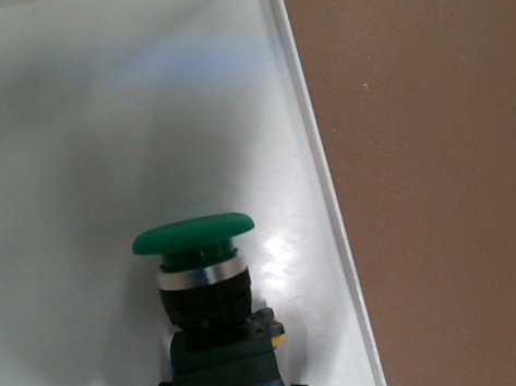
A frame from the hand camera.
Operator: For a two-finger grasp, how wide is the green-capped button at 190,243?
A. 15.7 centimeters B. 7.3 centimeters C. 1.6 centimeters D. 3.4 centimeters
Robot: C. 1.6 centimeters
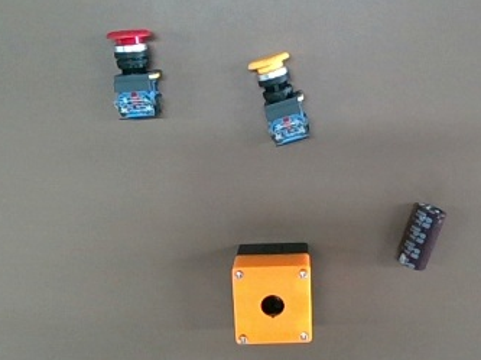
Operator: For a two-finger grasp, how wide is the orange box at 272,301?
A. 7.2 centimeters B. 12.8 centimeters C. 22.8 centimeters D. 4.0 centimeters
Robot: A. 7.2 centimeters
